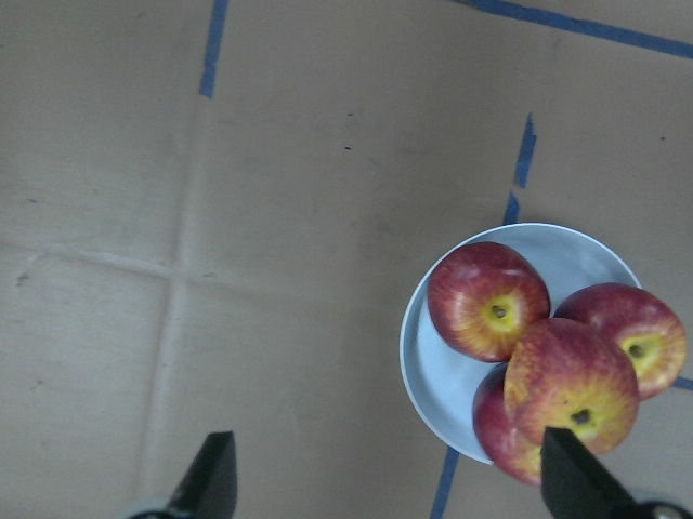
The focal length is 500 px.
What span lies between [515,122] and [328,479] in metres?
0.306

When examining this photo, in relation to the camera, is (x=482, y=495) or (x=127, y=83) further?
(x=482, y=495)

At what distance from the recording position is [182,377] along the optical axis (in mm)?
388

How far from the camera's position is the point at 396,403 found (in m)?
0.387

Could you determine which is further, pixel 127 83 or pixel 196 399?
pixel 196 399

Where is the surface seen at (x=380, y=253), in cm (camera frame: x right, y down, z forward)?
(2.4, -0.6, 37.2)

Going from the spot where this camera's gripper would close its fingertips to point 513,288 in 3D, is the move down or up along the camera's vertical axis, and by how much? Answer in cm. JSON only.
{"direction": "up", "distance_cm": 4.2}

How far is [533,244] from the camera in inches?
14.17

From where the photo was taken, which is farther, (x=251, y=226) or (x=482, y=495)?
(x=482, y=495)

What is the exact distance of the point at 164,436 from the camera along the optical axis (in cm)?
39.4

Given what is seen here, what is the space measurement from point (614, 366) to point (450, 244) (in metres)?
0.144

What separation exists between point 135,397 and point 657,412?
0.404 meters

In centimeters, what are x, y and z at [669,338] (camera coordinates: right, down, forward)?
(19.8, 4.8, 30.8)

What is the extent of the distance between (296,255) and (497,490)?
243 millimetres

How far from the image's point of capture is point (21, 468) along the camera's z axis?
1.313 ft

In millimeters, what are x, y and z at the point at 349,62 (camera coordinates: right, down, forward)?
(1, -141, 355)

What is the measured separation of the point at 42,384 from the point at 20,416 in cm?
3.4

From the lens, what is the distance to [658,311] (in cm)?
30.9

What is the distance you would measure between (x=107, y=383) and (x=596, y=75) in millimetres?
428

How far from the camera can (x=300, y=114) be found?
1.182 ft

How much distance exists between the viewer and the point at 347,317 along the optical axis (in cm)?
37.9

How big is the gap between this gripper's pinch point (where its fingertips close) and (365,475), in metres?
0.260

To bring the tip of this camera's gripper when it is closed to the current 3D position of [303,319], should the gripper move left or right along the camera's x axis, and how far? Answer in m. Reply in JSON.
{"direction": "left", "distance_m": 0.046}

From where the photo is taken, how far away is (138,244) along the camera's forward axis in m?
0.375

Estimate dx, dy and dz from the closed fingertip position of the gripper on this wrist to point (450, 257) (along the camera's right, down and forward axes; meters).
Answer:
(0.053, -0.060, 0.160)
